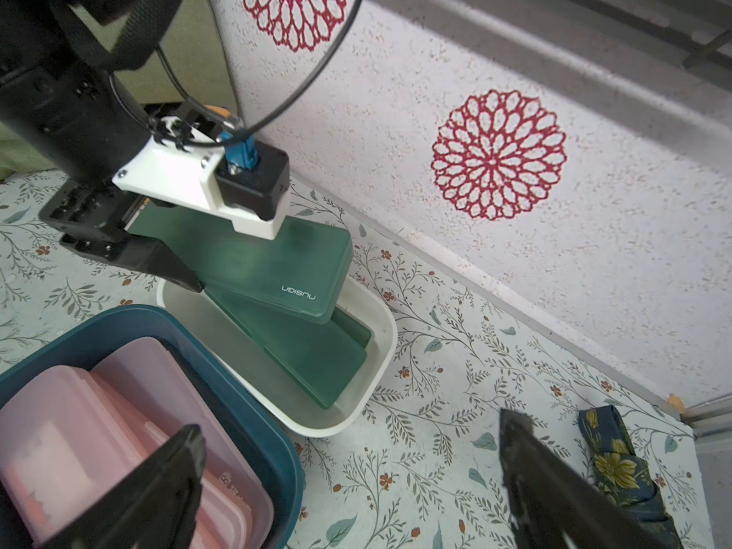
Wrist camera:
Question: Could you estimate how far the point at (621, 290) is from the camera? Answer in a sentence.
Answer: That's 45.5 centimetres.

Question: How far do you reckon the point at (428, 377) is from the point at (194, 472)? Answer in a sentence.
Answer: They're about 34.6 centimetres apart.

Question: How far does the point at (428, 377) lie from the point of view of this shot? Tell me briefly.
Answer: About 40.2 centimetres.

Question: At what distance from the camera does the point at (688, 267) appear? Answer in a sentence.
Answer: That's 40.2 centimetres.

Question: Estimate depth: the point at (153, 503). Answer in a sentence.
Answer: It's about 7.1 centimetres away.

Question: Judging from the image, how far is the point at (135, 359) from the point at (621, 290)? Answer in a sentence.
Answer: I get 61.9 centimetres.

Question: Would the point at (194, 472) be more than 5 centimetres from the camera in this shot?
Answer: yes

